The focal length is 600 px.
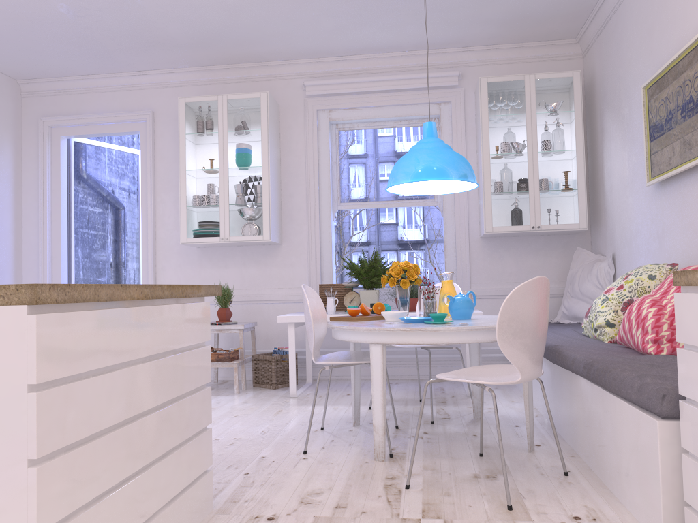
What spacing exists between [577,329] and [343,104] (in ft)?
9.35

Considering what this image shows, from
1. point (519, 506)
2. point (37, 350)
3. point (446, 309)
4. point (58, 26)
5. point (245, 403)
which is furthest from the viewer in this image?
point (58, 26)

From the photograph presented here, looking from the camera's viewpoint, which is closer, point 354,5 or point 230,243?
point 354,5

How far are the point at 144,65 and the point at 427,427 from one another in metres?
4.22

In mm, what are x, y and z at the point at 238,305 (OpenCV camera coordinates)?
(-1023, 408, 5616)

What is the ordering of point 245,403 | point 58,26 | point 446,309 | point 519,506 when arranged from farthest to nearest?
point 58,26, point 245,403, point 446,309, point 519,506

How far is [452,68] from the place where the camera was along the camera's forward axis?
17.9 feet

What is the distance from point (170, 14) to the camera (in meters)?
4.60

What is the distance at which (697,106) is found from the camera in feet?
9.88

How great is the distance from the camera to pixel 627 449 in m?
2.14

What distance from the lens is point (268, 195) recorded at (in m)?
5.21

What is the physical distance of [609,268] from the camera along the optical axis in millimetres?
4659

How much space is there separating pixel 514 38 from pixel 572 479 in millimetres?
3952

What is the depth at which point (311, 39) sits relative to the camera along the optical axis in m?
5.12

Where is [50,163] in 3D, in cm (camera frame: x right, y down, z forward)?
(-293, -96, 593)

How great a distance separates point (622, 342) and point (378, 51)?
11.5 ft

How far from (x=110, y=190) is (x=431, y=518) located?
552 centimetres

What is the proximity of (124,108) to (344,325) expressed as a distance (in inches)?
156

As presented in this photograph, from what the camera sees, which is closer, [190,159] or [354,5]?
[354,5]

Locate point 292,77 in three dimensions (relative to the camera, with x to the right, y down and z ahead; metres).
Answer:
(-0.52, -1.72, 5.63)

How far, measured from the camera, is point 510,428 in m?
3.41

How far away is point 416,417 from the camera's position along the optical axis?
375 centimetres

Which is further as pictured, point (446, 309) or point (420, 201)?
point (420, 201)
